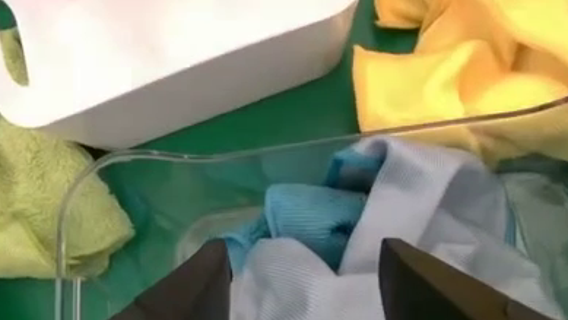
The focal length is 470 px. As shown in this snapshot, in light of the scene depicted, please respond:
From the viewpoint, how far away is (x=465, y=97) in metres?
0.24

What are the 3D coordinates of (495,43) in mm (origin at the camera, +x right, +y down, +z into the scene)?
(106, -58, 248)

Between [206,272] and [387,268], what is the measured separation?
0.126 feet

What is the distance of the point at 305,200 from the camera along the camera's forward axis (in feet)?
0.74

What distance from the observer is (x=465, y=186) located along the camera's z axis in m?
0.22

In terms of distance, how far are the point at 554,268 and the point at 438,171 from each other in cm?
10.9

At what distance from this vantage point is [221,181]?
296mm

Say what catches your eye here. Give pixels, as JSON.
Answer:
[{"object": "clear tub", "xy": [229, 167]}]

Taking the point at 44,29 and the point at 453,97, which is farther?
the point at 44,29

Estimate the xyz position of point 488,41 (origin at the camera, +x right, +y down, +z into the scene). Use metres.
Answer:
(0.103, -0.059, 0.249)

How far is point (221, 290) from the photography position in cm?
8.8

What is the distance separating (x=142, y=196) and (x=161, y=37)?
0.354ft

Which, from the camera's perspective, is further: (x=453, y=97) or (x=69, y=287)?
(x=69, y=287)

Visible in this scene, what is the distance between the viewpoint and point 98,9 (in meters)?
0.33

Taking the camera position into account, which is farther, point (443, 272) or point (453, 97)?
point (453, 97)

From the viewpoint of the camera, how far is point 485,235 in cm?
22.9

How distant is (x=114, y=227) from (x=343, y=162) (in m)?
0.14

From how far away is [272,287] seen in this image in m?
0.21
